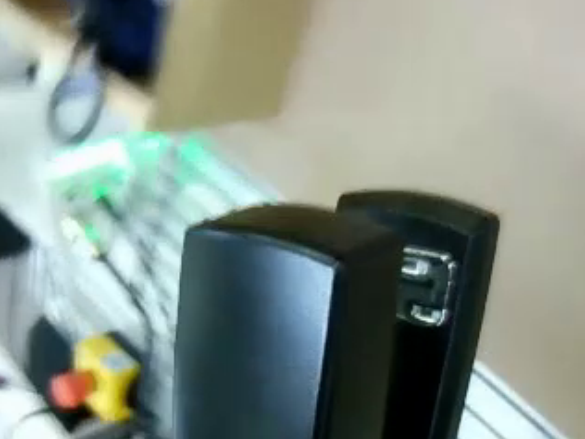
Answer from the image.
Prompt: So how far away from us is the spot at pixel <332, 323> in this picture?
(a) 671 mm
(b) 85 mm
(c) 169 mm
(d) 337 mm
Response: b

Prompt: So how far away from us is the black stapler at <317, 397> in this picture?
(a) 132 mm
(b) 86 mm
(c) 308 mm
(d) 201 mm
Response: b

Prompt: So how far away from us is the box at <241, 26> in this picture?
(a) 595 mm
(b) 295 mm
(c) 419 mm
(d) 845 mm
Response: b

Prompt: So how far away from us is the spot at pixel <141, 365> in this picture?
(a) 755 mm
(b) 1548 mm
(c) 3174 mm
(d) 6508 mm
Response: a

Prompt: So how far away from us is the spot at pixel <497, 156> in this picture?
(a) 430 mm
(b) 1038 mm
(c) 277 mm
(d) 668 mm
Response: c

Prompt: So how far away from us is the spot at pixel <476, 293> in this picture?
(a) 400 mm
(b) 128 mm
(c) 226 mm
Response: b

